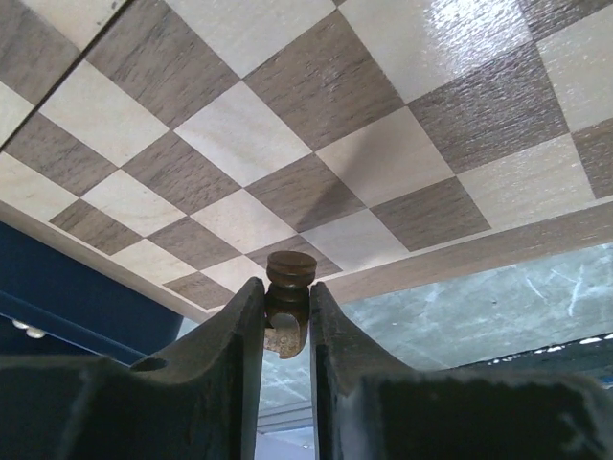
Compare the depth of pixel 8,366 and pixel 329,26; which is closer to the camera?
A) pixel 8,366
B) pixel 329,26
A
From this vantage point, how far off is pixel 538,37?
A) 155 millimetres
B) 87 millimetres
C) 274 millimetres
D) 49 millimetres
B
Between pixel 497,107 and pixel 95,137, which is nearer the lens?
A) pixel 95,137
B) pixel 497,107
B
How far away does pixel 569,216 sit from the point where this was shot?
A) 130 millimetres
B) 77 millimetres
A
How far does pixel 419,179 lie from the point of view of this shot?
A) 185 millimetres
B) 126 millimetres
B
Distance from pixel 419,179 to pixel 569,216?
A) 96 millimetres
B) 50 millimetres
B
